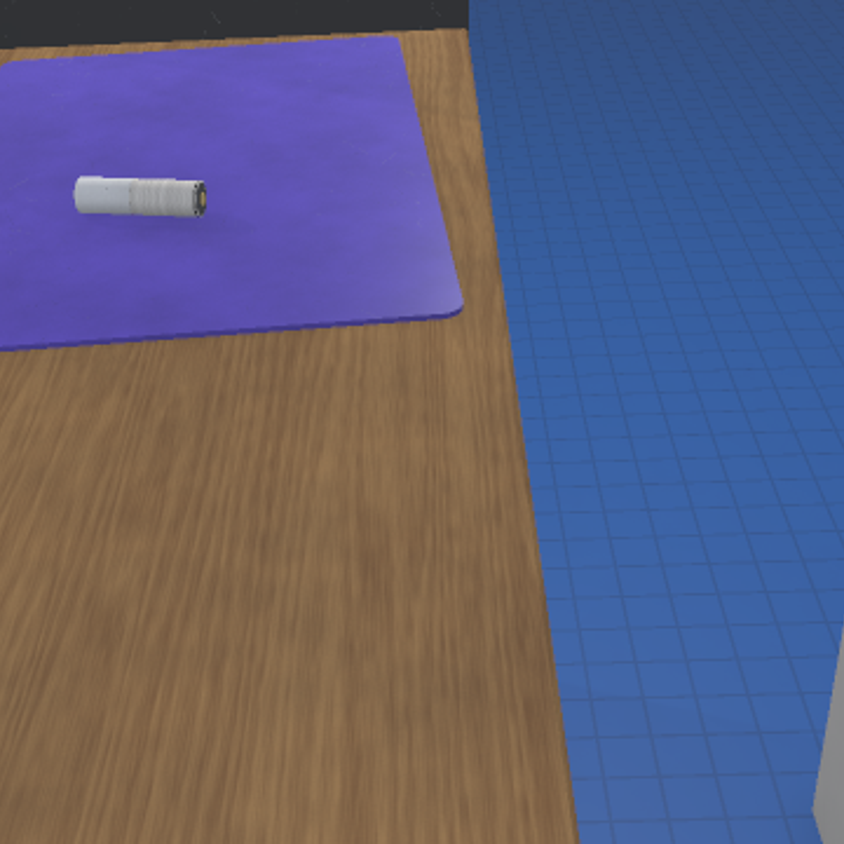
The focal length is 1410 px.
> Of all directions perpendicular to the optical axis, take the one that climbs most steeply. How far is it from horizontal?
57 degrees
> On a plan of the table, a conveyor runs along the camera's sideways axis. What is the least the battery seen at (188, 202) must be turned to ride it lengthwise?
9 degrees
